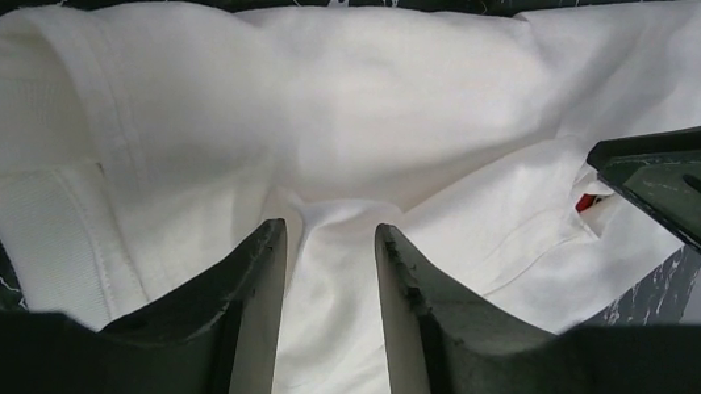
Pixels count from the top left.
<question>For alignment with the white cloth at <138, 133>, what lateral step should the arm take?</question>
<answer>left: 4.5 cm</answer>
